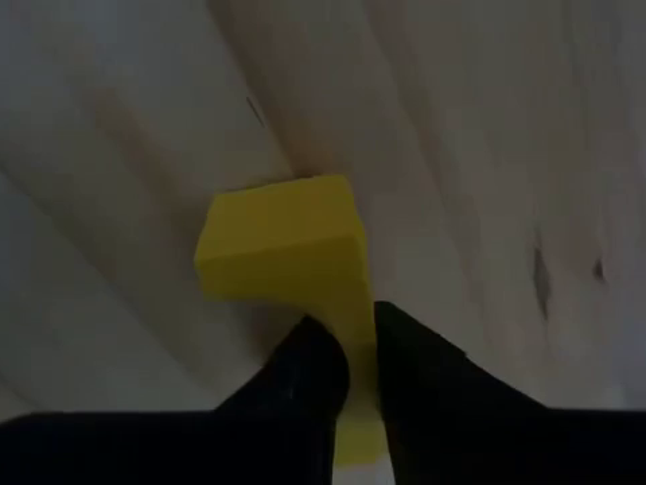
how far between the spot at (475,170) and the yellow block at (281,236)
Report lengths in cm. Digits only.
5

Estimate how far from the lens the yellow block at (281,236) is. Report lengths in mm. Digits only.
79

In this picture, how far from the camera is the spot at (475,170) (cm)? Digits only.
10

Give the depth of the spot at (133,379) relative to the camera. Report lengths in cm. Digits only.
10

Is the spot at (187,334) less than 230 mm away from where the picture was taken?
Yes.

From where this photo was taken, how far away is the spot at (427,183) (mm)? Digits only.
101

